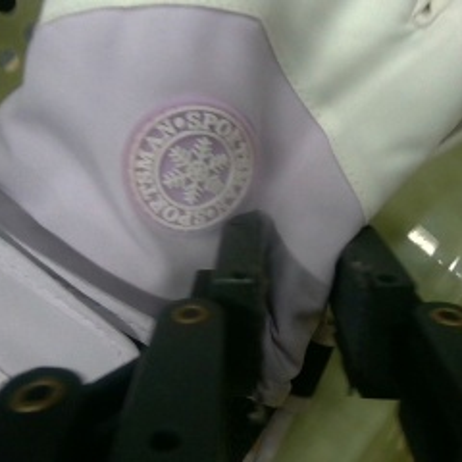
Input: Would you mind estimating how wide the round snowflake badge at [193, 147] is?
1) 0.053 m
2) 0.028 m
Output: 2)
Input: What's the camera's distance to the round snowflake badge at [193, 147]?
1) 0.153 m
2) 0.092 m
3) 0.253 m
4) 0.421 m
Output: 2)
